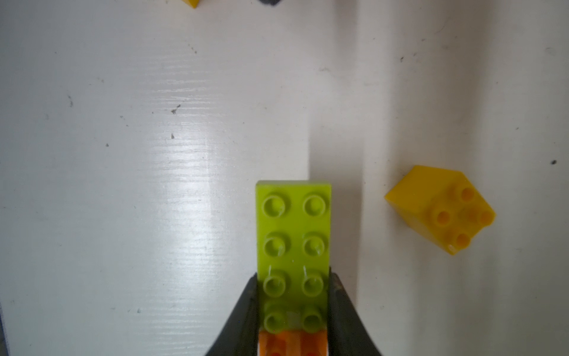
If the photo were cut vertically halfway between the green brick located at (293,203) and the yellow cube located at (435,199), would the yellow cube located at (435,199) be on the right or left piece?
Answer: right
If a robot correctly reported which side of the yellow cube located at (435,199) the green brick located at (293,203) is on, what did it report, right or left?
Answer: left
